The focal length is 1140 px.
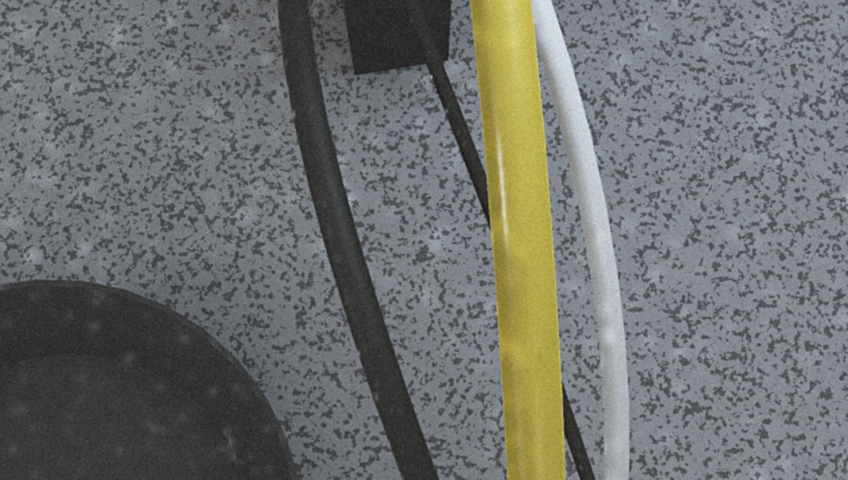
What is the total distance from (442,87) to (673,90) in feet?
1.040

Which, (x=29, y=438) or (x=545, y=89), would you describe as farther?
(x=545, y=89)

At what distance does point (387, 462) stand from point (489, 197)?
0.312 m

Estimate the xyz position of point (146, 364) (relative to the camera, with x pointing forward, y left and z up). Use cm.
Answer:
(54.9, 13.4, -6.0)

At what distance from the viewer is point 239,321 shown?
562 mm

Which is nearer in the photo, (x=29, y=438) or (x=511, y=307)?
(x=511, y=307)

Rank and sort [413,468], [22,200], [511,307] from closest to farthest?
1. [511,307]
2. [413,468]
3. [22,200]

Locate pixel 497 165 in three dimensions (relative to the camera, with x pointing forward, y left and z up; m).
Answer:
(0.250, -0.016, 0.016)

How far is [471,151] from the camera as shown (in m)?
0.311

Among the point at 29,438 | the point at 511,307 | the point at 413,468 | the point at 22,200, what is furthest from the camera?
the point at 22,200

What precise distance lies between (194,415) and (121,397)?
0.120ft

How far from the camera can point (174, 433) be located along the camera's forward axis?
543 millimetres

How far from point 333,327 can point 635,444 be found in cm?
15.7

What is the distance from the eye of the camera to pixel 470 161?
311 mm

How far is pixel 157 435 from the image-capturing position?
54.2 cm

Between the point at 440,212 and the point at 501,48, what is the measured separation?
331 mm

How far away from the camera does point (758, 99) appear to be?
1.956 ft

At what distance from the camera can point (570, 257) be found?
0.572 metres

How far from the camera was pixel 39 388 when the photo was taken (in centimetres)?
54.9

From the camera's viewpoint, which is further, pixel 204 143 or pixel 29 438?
pixel 204 143

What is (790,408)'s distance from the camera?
21.66 inches

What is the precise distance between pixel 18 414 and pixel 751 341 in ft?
1.172

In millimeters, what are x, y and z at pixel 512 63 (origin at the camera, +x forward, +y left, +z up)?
(249, -19, 39)
